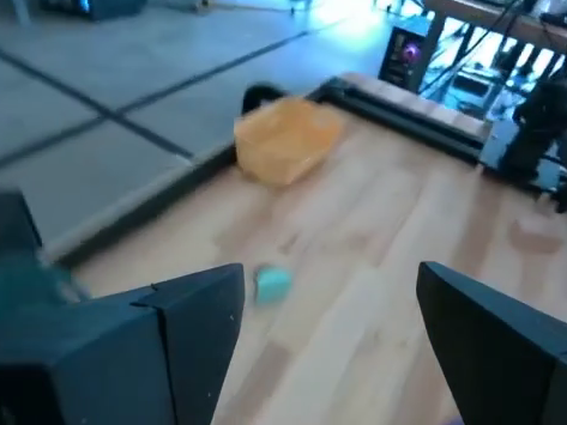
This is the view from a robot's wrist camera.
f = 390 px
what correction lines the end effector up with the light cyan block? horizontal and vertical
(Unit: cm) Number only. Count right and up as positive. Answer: [-3.3, -13.9]
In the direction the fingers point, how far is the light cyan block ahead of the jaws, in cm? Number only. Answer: 24.1
